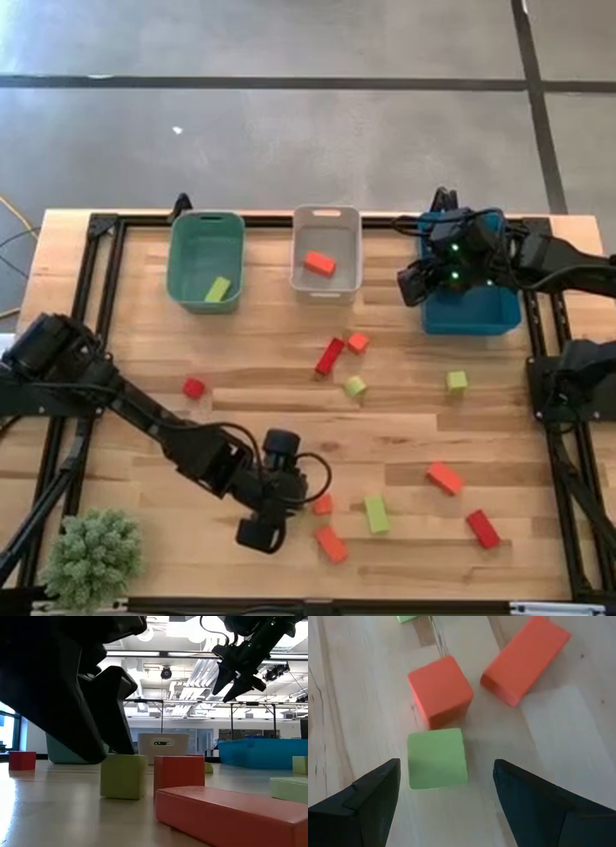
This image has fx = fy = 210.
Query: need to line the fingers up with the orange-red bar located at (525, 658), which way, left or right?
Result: right
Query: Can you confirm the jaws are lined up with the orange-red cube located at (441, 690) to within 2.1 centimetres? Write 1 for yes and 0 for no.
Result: 0
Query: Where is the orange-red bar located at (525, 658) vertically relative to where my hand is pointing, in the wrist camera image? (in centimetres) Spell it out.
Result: up: six centimetres
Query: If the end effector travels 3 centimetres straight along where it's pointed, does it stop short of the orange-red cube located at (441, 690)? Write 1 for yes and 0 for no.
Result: 0
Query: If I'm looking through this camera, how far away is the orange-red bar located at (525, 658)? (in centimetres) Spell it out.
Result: thirteen centimetres
